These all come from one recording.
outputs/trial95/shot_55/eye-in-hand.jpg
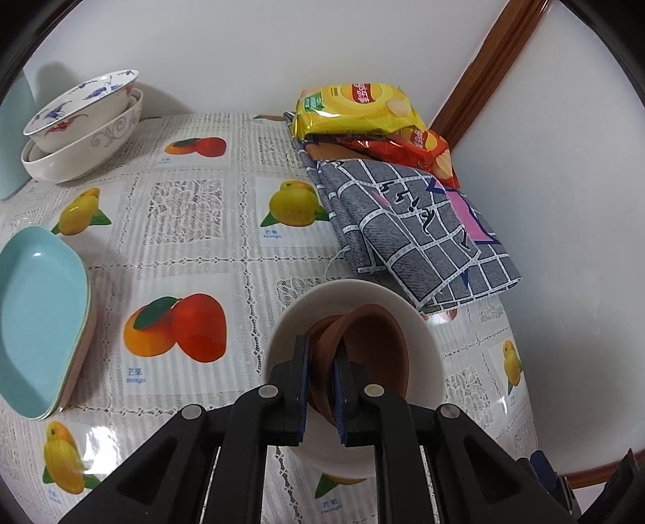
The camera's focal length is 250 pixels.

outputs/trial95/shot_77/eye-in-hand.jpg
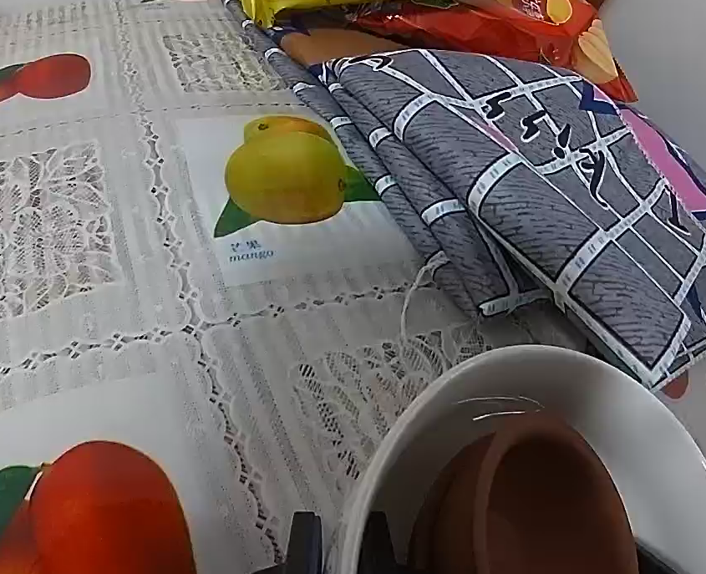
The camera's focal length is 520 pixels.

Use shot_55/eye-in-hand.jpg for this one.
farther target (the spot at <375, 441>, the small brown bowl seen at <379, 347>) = small brown bowl seen at <379, 347>
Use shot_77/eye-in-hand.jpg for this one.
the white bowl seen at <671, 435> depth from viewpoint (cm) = 12.4
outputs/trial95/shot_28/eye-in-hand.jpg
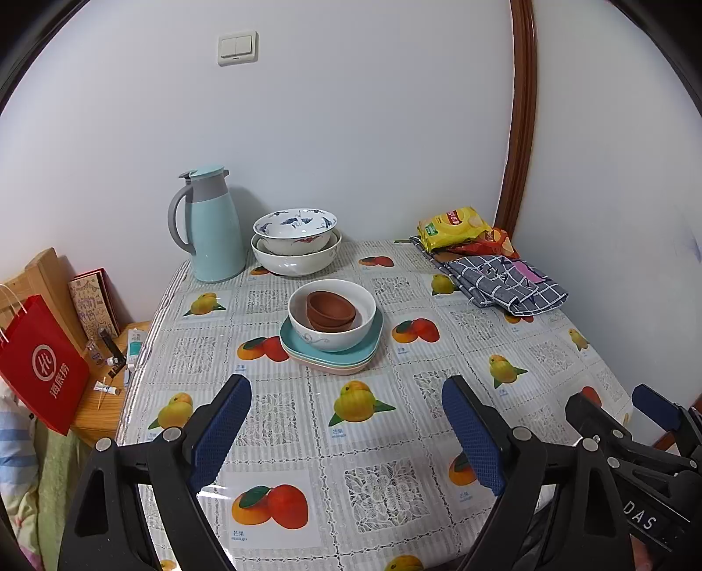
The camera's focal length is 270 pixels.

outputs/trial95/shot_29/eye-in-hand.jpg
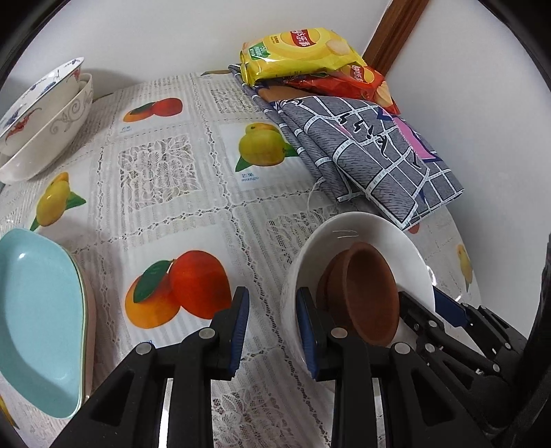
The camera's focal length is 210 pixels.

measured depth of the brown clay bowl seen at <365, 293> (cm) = 13.5
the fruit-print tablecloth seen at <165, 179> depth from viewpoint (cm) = 17.3
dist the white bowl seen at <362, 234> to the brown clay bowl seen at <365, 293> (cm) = 4.2
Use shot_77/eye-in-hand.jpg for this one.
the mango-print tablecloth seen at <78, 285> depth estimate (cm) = 15.7
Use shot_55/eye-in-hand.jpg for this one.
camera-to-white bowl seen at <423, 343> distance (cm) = 16.0
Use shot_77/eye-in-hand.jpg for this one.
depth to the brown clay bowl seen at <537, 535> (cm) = 11.6
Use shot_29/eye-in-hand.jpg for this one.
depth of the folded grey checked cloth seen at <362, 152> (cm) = 17.1
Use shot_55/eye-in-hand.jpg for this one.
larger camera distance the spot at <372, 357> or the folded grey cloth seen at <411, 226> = folded grey cloth seen at <411, 226>
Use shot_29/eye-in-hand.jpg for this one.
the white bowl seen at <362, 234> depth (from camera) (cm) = 14.3
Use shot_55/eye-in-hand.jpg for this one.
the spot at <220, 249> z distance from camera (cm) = 20.4
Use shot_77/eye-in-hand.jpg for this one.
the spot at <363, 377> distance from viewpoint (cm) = 16.8
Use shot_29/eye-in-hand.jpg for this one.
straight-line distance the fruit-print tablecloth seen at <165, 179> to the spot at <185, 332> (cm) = 13.4
